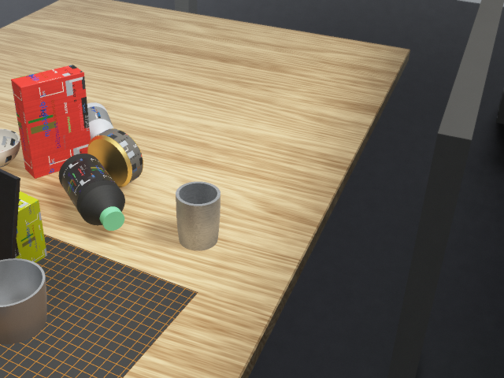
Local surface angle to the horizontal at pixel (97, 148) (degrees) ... 90
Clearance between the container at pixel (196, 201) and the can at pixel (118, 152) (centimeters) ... 12
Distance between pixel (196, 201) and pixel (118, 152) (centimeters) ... 15
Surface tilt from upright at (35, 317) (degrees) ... 5
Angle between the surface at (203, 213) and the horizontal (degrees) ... 90
